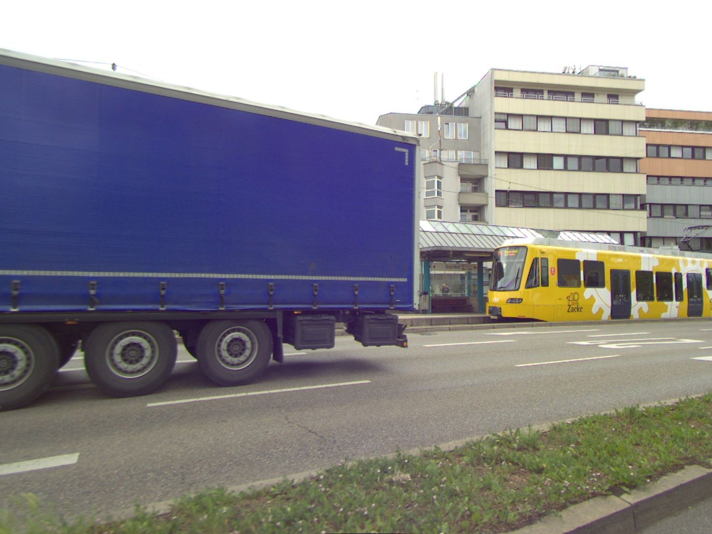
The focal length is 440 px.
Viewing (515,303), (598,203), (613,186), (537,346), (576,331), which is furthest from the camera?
(598,203)

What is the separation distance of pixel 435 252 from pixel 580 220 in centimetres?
4368

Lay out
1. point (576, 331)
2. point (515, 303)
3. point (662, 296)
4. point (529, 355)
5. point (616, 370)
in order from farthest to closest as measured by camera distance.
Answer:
point (662, 296) > point (515, 303) > point (576, 331) > point (529, 355) > point (616, 370)

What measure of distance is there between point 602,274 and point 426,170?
52.6 ft

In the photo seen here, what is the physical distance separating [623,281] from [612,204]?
1195 inches

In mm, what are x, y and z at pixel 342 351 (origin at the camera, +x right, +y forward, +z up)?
(-271, 9390, -1735)

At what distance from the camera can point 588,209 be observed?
45.3 metres

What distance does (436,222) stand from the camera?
784 centimetres

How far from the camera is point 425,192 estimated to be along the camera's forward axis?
7.69 metres

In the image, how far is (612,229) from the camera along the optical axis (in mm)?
46148

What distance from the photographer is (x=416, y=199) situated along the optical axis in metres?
7.59

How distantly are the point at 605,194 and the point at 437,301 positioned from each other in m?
46.5

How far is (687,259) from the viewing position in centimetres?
2329

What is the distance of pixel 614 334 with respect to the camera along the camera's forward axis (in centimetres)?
1266

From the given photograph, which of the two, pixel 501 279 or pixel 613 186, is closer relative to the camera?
pixel 501 279

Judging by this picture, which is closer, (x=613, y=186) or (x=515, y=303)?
(x=515, y=303)

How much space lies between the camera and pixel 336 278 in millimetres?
6926

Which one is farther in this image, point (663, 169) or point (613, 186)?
point (663, 169)

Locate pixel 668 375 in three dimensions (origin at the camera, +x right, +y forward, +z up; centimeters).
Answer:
(490, 672, -163)

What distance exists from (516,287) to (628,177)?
37.2 meters

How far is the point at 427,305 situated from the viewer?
25.2 feet

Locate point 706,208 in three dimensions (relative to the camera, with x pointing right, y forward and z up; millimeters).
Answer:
(42869, 52332, 6799)

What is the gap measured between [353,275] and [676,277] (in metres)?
23.1
